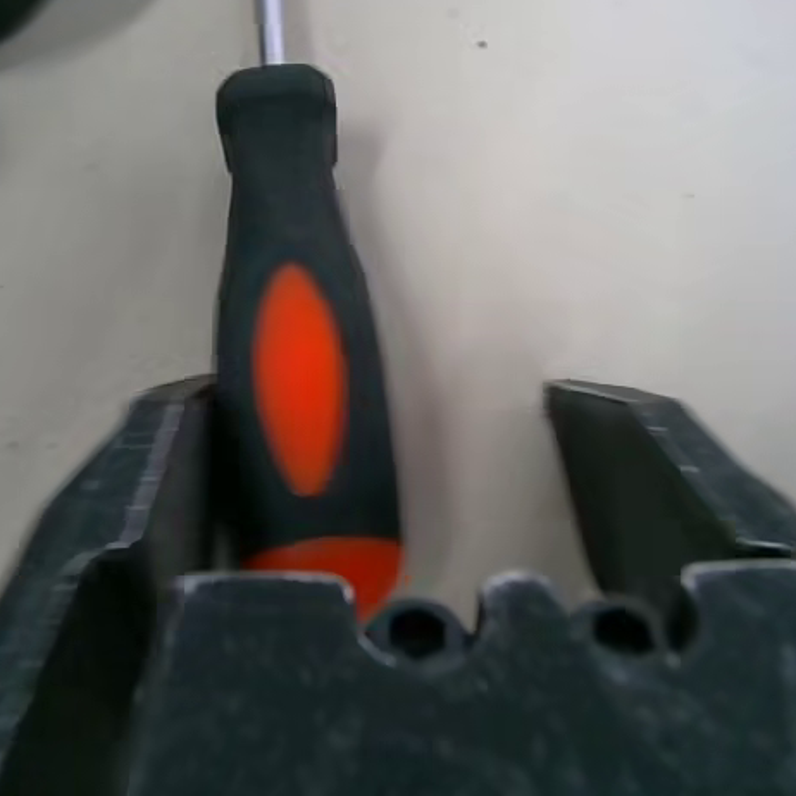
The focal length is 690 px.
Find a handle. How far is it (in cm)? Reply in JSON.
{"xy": [297, 374], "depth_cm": 9.2}
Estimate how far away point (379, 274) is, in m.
0.118
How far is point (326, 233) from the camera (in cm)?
10.1
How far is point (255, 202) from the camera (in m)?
0.102
